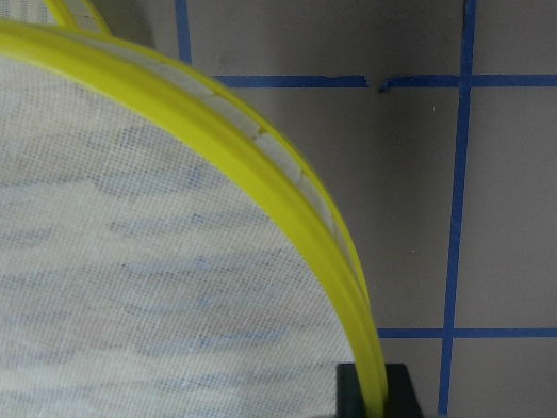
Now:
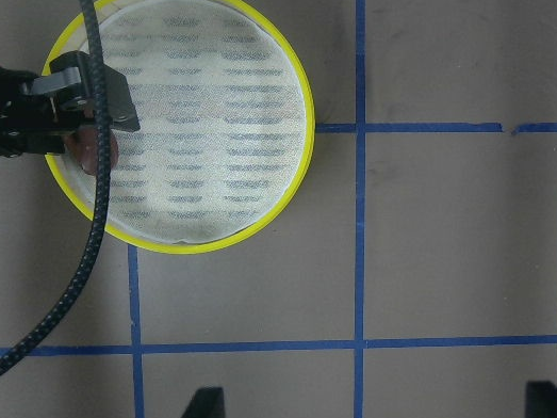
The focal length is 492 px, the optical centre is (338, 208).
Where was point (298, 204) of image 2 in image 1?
hidden
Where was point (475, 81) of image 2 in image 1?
[331, 20]
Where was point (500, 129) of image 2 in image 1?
[364, 84]
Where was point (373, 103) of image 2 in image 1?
[201, 50]
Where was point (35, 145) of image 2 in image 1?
moved
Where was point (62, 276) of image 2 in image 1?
out of view
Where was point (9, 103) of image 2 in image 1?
moved
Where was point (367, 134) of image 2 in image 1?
hidden
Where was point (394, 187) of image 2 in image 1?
hidden
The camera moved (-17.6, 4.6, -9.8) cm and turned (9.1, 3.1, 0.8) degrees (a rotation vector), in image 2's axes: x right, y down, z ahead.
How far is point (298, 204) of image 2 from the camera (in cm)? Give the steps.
Same point in image 1: hidden, so can't triangulate
Depth: about 52.8 cm
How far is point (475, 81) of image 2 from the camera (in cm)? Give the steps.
Same point in image 1: (331, 20)
Lens distortion: small
Corrected for the turn = (331, 20) rotated by (-9.1, -3.1, -0.8) degrees = (303, 105)
Parallax in x = 303 - 475 = -172 px
Pixels from centre = 303 - 338 = -35 px
Depth = (focal length * move right - pixels from centre * move ahead) / parallax = (492 * (-17.6) - (-35) * (-9.8)) / (-172) = (-8659.2 - 343) / (-172) = -9002.2 / (-172) = 52.3 cm
